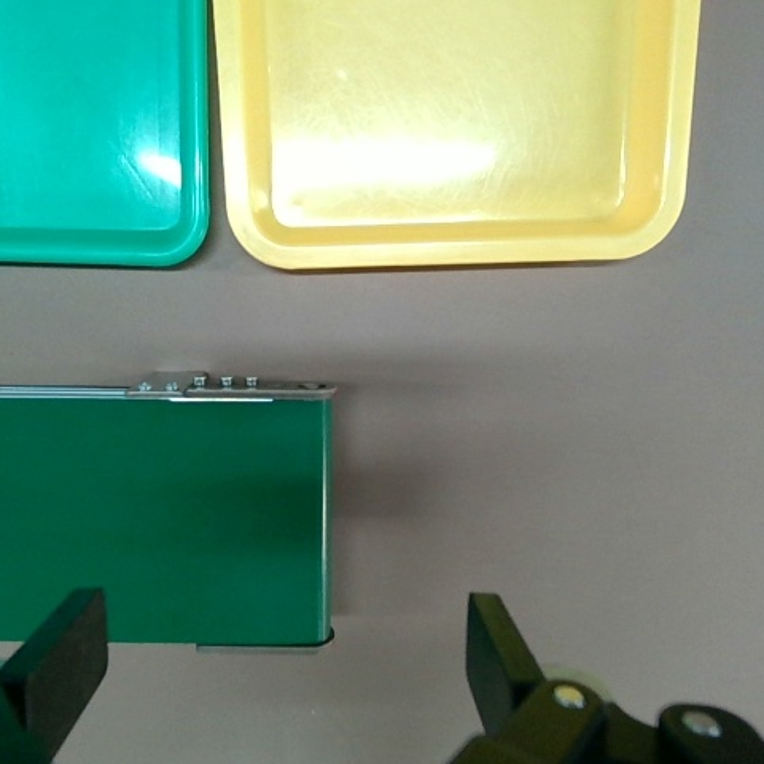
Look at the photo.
Query: The green tray at <13, 131> is where the yellow tray at <401, 131> has to end up. Which way does it move, left or right?
[A] left
[B] right
Result: [A]
Query: Will moving the gripper forward by 10 centimetres overshoot the green tray at <13, 131> at the fingertips?
[A] No
[B] Yes
Result: [A]
Query: Would a 50 centimetres forward shift leave the gripper's fingertips beyond the yellow tray at <401, 131>?
[A] No
[B] Yes
Result: [B]
